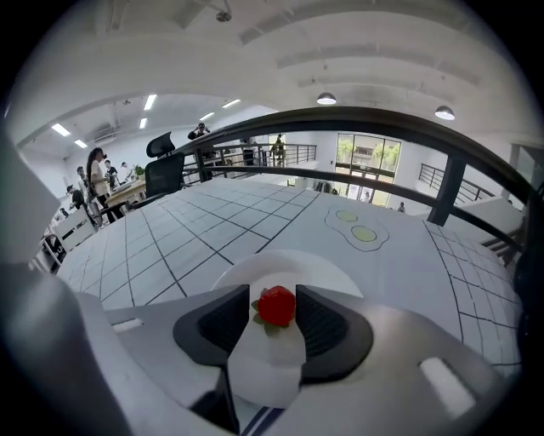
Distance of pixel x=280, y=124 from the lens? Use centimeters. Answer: 41.5 centimeters.
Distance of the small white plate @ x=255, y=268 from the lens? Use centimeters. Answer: 14.8 centimeters.
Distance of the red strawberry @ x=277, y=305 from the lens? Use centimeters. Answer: 9.5 centimeters.
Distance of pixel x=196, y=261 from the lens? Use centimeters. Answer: 16.6 centimeters.
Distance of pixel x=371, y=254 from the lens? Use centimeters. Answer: 15.6 centimeters.
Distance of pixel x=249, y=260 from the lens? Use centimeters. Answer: 15.3 centimeters.
